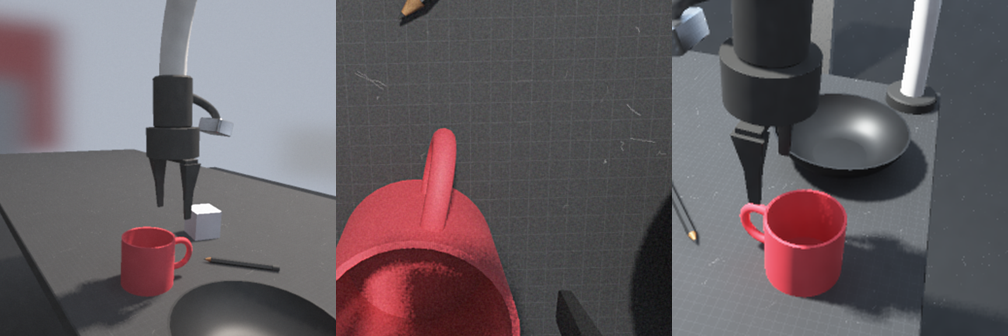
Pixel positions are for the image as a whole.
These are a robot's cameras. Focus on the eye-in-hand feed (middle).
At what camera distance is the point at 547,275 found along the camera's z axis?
0.268m

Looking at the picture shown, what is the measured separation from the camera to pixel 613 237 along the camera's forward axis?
0.880ft

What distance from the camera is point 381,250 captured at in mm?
168

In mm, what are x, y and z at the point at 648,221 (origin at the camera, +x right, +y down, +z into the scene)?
(77, 29, 269)

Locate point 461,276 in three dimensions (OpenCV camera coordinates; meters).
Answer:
(-0.024, 0.060, 0.256)

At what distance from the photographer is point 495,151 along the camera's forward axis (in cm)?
24.3

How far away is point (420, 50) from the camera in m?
0.222

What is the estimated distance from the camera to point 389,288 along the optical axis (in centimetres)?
25.1

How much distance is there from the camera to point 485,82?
232mm

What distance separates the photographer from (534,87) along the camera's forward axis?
0.237 m

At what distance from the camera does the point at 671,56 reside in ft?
0.803
